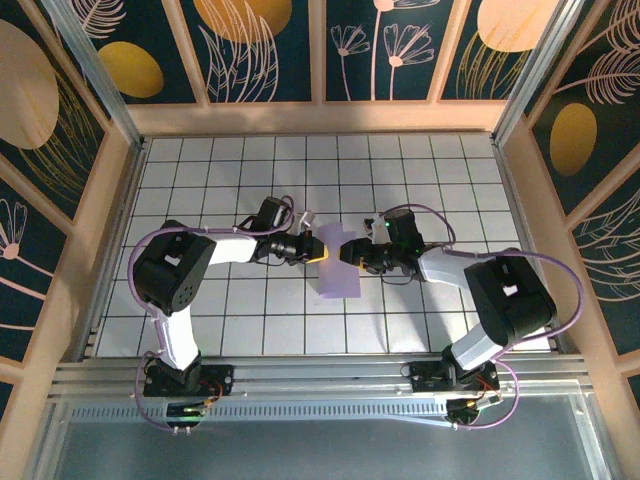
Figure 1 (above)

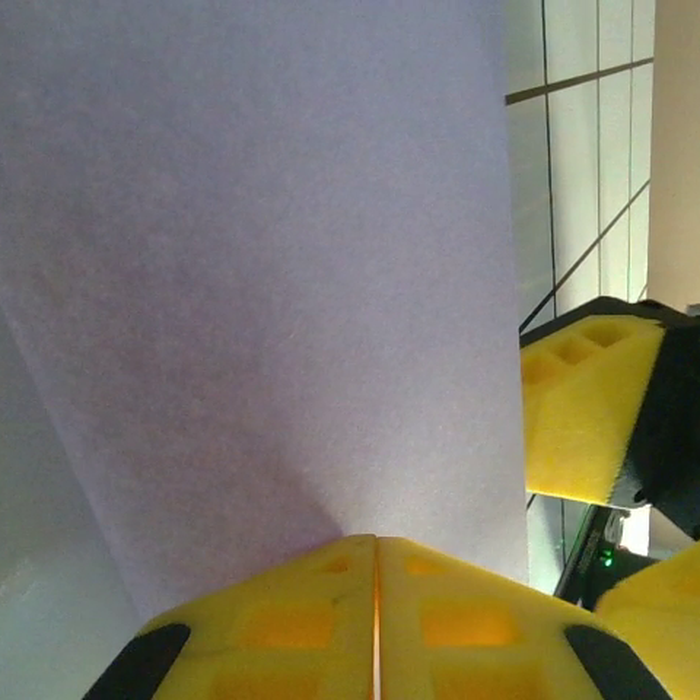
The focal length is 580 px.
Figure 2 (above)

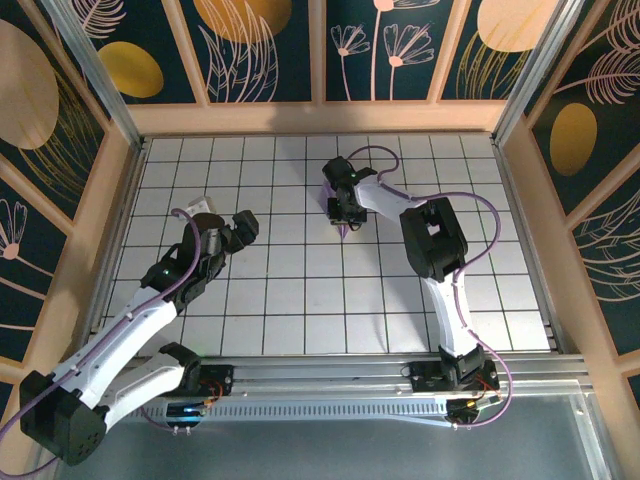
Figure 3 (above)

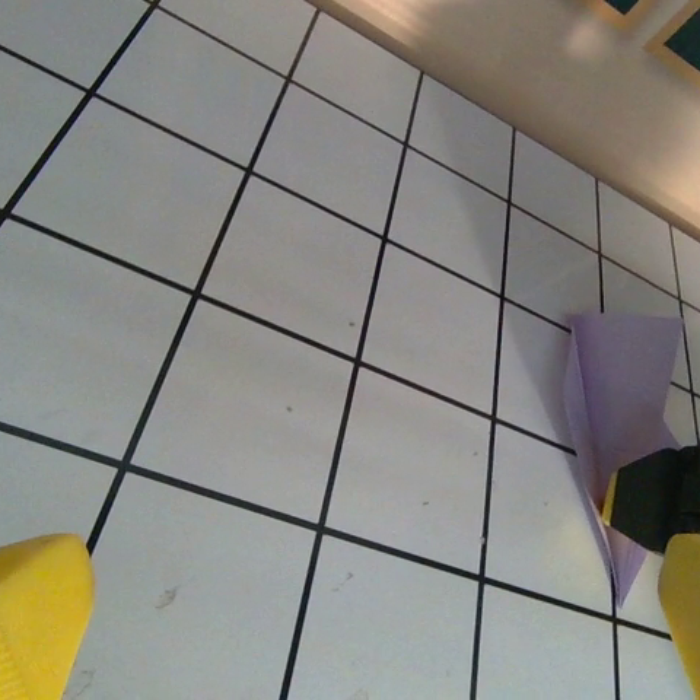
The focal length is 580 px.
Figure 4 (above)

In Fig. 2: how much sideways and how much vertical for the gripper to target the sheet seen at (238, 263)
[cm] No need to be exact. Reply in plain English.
Correction is 2 cm left and 4 cm up.
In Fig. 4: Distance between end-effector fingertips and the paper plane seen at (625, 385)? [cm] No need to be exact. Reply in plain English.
Roughly 41 cm.
